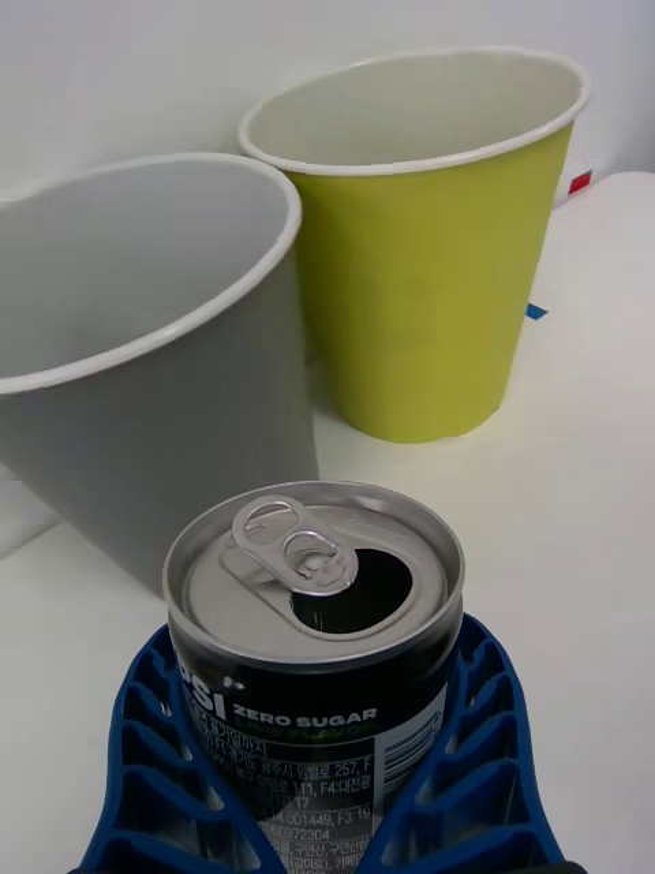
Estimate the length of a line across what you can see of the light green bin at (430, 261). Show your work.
Real size ≈ 25.0 cm
Edge pixels: (394, 57), (508, 375)
Size in pixels = √((508 − 394)² + (375 − 57)²) = 338 px
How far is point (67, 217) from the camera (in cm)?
32.6
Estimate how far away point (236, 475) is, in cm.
28.5
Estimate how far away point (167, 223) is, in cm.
33.7
